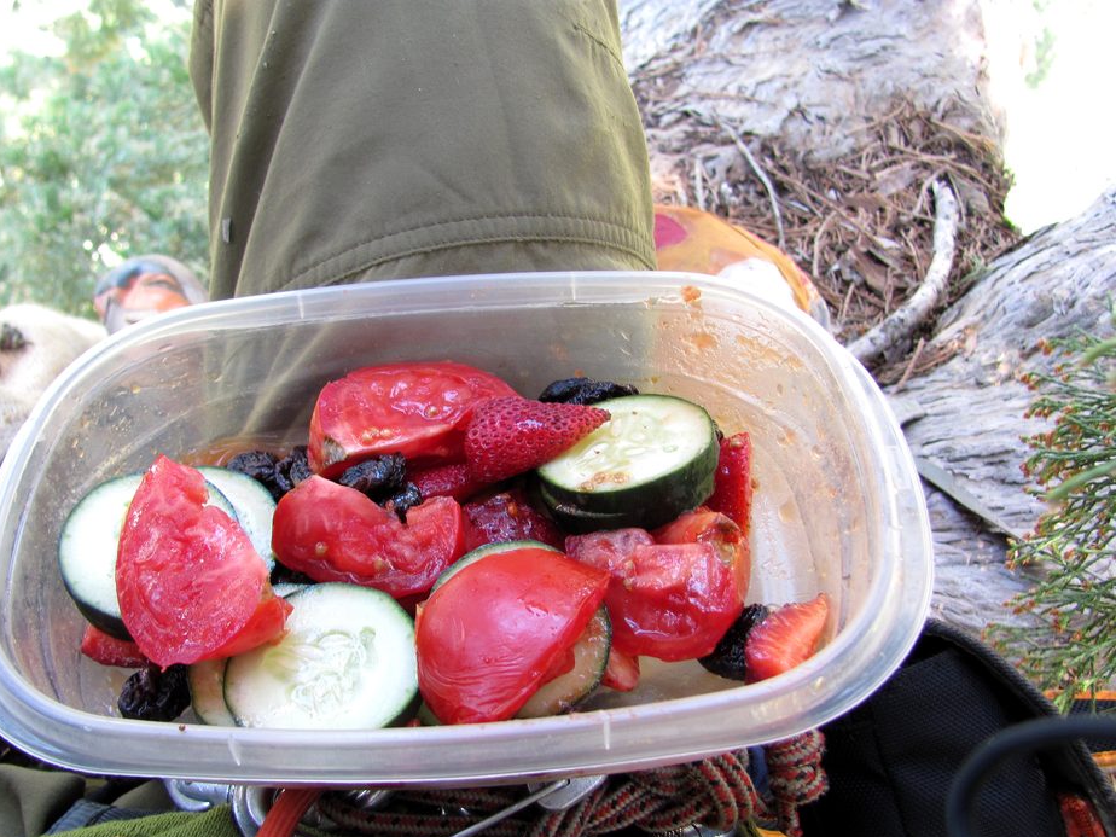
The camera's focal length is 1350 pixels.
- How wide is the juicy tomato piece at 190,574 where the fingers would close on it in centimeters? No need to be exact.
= 3
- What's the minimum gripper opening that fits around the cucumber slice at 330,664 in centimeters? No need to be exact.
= 5
